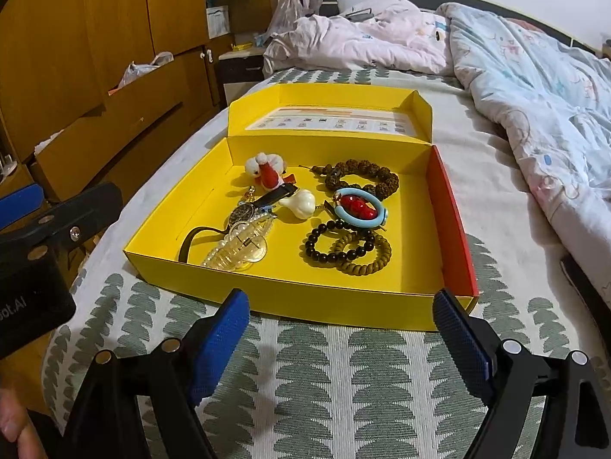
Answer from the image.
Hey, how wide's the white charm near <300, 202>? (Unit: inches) 1.2in
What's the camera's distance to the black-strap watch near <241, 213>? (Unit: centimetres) 30.2cm
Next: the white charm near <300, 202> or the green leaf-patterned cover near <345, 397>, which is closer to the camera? the green leaf-patterned cover
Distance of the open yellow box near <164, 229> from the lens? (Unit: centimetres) 27.0cm
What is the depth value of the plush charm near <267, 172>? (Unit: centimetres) 32.9cm
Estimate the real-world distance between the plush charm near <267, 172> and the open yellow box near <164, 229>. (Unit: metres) 0.150m
